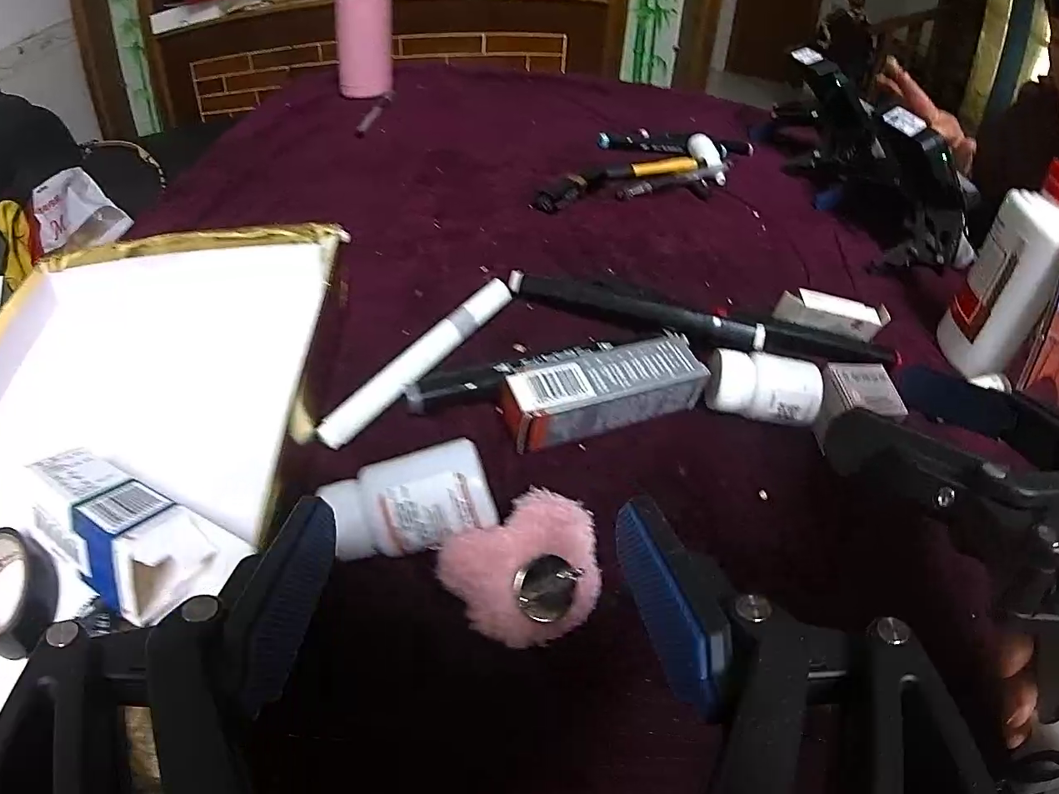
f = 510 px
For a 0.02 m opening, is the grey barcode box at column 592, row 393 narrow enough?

Nope

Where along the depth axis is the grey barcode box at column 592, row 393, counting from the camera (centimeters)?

21.4 cm

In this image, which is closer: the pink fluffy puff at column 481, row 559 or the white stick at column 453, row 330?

The pink fluffy puff

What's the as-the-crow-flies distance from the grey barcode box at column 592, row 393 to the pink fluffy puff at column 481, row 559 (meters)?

0.088 m

